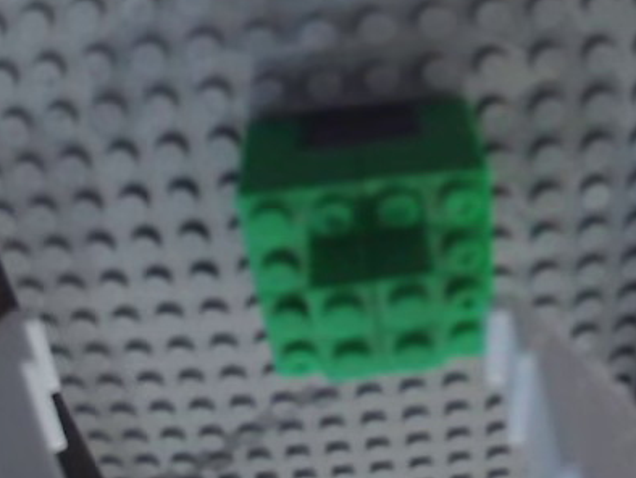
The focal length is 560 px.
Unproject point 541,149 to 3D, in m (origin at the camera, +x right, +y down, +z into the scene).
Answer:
(0.056, -0.022, 0.140)

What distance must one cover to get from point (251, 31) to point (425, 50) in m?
0.040

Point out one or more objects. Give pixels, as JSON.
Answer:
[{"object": "green cube", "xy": [365, 238]}]

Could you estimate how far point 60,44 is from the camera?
123 millimetres

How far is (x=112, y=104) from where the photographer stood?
0.129 meters

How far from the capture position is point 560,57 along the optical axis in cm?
12.9

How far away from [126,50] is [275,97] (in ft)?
0.113

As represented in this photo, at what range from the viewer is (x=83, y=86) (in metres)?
0.127

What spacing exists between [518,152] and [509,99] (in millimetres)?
14

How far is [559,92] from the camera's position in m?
0.133

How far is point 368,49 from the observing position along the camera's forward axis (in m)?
0.125

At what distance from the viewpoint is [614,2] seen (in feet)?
0.404

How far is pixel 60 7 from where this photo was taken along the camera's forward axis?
11.9 cm

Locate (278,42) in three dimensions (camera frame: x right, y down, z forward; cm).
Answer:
(-0.9, -4.4, 12.4)
